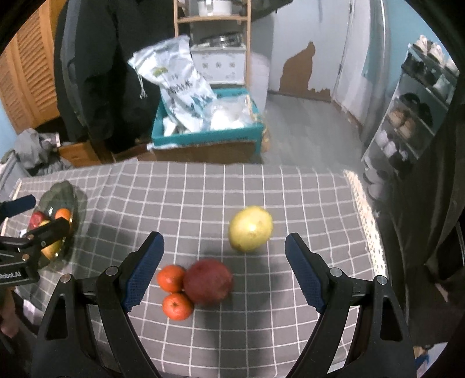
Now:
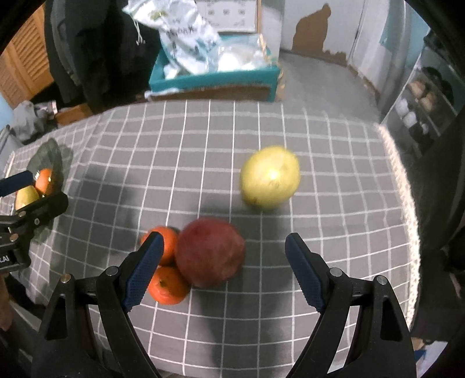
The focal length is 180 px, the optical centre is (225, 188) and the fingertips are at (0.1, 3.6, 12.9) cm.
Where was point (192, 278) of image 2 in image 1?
[196, 299]
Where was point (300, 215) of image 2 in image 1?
[275, 255]
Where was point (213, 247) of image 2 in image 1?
[211, 277]
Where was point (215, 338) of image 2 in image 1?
[214, 345]
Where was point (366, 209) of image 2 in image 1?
[331, 246]
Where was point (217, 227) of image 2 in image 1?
[213, 265]
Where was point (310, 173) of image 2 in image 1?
[284, 221]
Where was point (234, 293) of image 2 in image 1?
[226, 312]
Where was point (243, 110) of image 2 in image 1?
[232, 172]
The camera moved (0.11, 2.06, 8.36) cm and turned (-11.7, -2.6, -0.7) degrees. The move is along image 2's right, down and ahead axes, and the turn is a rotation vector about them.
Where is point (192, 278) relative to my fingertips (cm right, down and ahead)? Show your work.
In image 1: (196, 299)
Lens distortion: too large to triangulate
Depth by eye ≈ 14.5 cm
Right of the camera ≈ -2.9 cm
Down from the camera ≈ 8.1 cm
From the fingertips = (right, down, depth) - fingertips = (-2.9, 8.1, 14.5) - (0.1, 3.6, 12.9) = (-3.0, 4.5, 1.6) cm
Between the fingers? no
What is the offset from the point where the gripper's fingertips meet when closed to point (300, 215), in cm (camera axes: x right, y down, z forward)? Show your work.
In image 1: (275, 255)
Lens distortion: small
Without the rotation = (275, 255) rotated by (11.7, 2.6, 0.7) degrees = (280, 217)
Disparity in x = 280 - 300 = -20 px
Pixels from centre = 280 - 225 = 55 px
Depth = (focal length * move right - pixels from centre * move ahead) / disparity = (180 * 0.11 - 55 * 8.36) / (-20) = (19.8 - 459.8) / (-20) = -440 / (-20) = 22.0 cm
Right of the camera ≈ 10.0 cm
Down from the camera ≈ 3.7 cm
From the fingertips = (right, down, depth) - fingertips = (10.0, 3.7, 22.0) - (0.1, 3.6, 12.9) = (9.9, 0.1, 9.1) cm
Between the fingers? no
